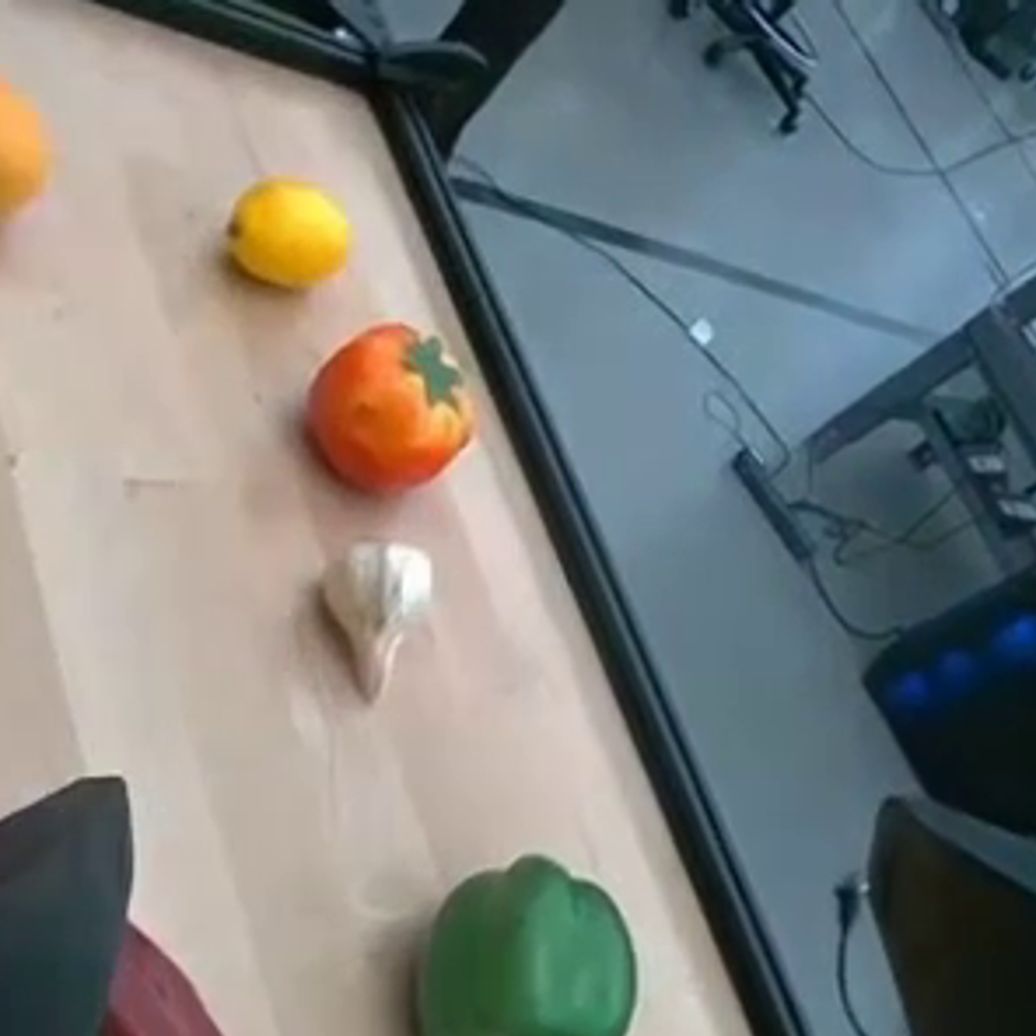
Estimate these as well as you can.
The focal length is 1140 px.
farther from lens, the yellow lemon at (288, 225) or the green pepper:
The yellow lemon.
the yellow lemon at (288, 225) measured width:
6 cm.
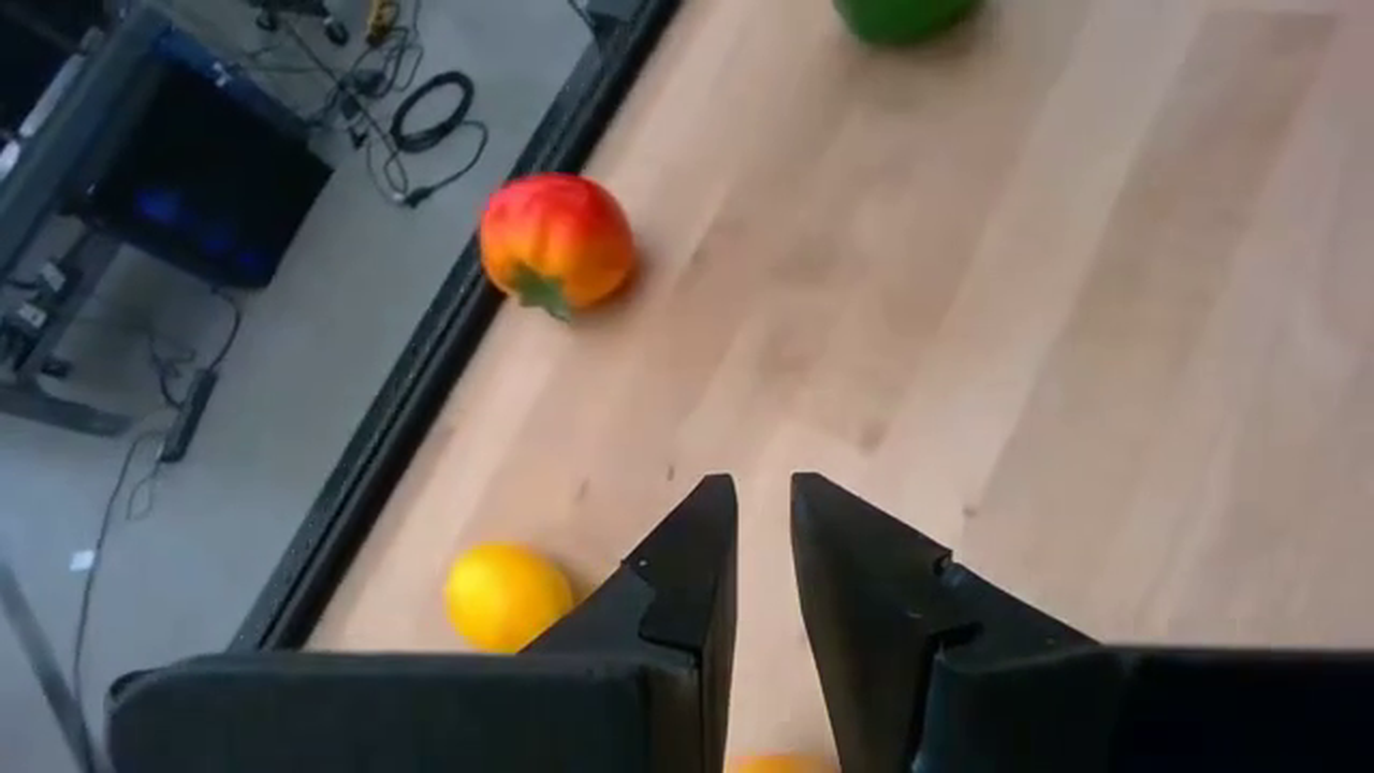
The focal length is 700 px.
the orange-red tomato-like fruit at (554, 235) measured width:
8 cm.
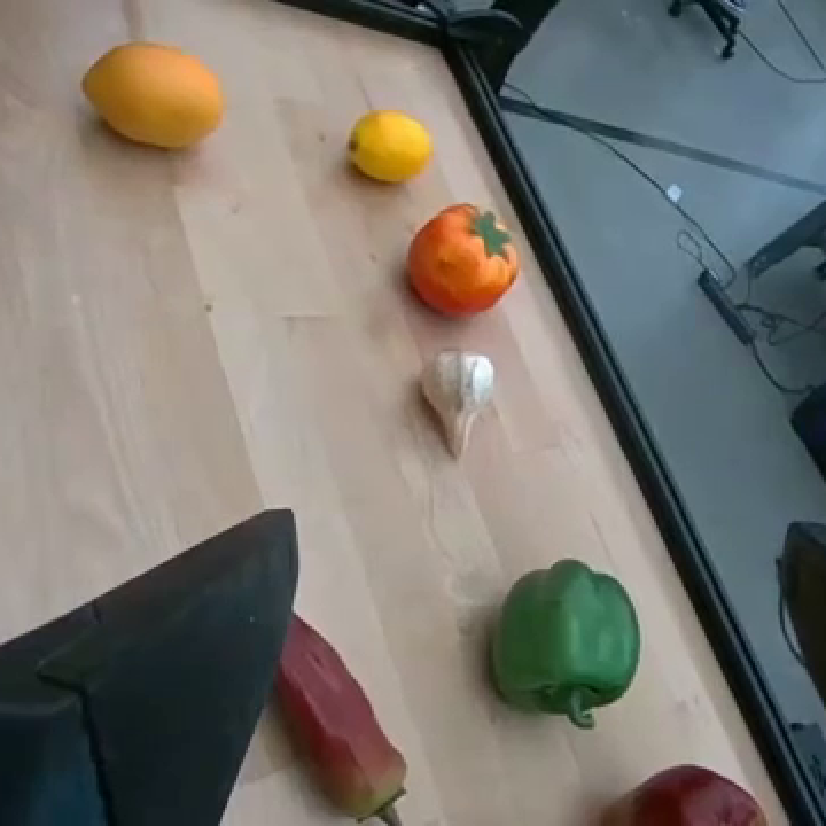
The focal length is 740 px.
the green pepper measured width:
8 cm.
